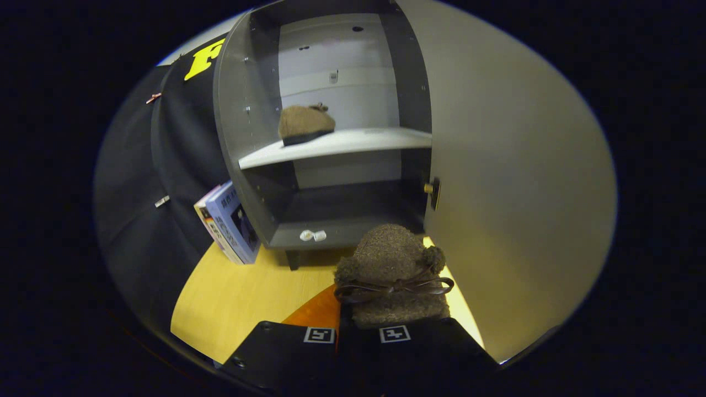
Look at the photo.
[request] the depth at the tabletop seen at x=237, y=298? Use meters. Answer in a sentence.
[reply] The estimated depth of the tabletop seen at x=237, y=298 from the camera is 0.328 meters.
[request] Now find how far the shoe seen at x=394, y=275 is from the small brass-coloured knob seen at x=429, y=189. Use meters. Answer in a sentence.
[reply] Taking depth into account, the small brass-coloured knob seen at x=429, y=189 and the shoe seen at x=394, y=275 are 0.218 meters apart.
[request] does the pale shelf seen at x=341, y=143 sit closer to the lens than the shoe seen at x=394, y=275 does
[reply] nope
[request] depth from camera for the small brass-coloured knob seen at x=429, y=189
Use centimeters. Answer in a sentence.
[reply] The estimated depth of the small brass-coloured knob seen at x=429, y=189 from the camera is 29.0 centimeters.
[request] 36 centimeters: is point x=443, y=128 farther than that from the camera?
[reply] nope
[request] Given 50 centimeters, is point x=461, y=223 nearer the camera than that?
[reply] yep
